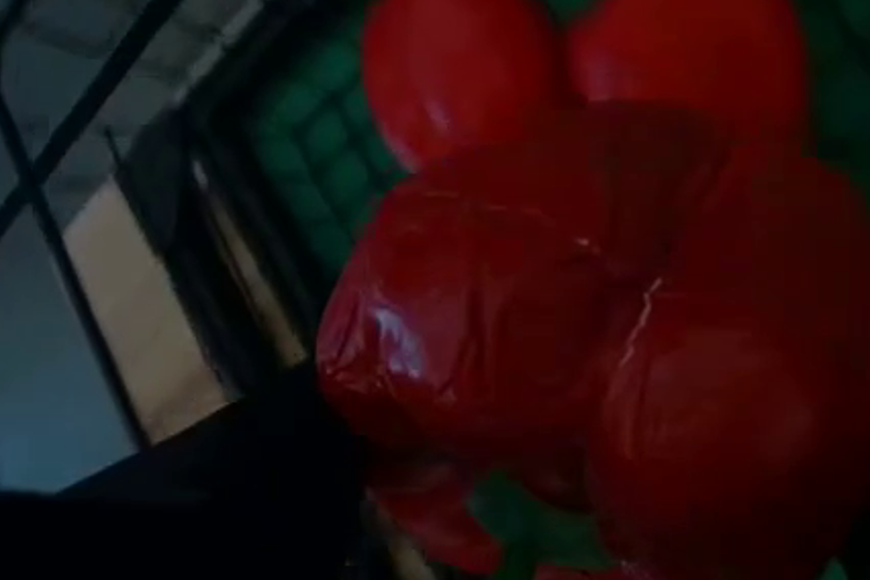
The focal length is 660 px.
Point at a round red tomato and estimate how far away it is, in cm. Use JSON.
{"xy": [462, 35], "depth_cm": 20.9}
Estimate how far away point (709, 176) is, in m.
0.078
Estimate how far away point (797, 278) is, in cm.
7.0
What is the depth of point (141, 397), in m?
0.366
